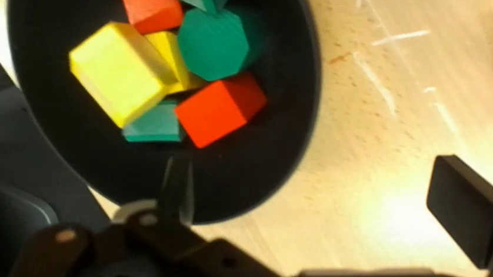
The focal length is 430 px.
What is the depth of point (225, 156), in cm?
25.5
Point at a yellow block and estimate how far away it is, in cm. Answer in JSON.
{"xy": [123, 72], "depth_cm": 21.1}
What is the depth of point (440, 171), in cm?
15.2
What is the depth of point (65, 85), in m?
0.25
